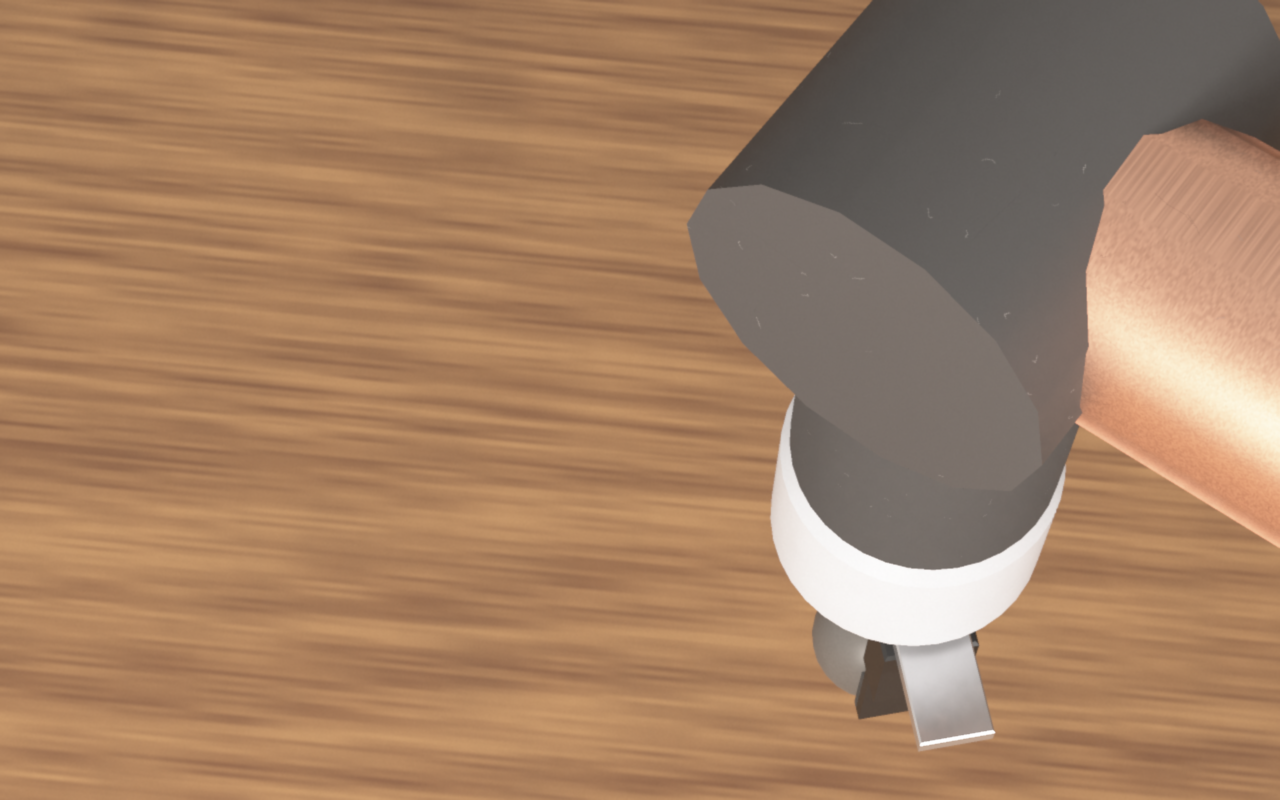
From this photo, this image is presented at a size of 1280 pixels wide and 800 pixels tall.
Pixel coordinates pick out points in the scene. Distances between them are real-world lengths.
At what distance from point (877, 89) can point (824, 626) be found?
318 mm

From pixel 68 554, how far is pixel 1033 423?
54.0cm

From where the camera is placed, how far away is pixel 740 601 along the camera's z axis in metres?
1.061

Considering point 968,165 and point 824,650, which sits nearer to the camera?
point 968,165

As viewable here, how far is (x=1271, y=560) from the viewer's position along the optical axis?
3.515ft

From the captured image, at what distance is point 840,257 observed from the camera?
612 millimetres

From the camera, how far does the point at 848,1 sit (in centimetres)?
117.4

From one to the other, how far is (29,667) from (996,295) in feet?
1.797

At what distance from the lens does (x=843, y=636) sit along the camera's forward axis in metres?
0.898

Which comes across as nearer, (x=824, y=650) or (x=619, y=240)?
(x=824, y=650)

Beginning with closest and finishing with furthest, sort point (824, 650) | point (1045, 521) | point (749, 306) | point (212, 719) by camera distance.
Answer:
point (749, 306), point (1045, 521), point (824, 650), point (212, 719)

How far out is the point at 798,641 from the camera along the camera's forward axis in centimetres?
105.5

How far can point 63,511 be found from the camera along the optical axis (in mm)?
1073

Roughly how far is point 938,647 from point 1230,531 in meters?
0.292

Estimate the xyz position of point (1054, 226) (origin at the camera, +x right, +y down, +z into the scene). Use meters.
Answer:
(0.086, -0.036, 0.605)

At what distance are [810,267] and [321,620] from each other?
0.469m

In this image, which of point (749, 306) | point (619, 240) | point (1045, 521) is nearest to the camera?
point (749, 306)

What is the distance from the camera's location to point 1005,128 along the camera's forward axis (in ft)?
1.991

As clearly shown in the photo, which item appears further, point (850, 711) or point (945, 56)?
point (850, 711)

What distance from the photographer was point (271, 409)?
3.583 feet

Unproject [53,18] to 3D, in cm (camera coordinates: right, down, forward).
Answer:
(-23.3, -15.2, 116.5)

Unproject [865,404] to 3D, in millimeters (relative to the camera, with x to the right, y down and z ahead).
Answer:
(51, 1, 659)
